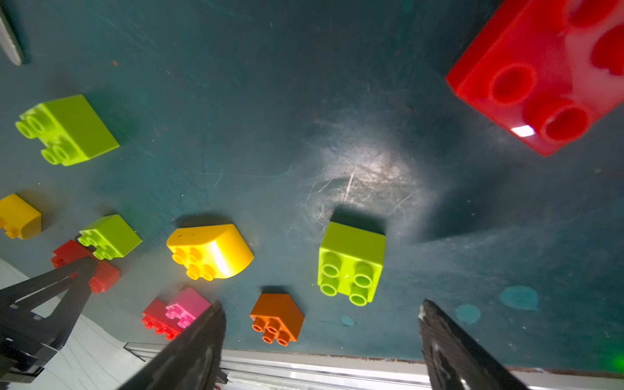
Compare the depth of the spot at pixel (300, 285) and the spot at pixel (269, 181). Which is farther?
the spot at pixel (300, 285)
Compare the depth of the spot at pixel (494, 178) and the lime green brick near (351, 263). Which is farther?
the lime green brick near (351, 263)
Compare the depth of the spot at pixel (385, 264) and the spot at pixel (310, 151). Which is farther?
the spot at pixel (385, 264)
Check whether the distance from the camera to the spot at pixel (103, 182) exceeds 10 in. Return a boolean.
false
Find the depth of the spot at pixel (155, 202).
about 6.6 in
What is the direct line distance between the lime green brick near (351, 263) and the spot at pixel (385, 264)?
about 1.2 in
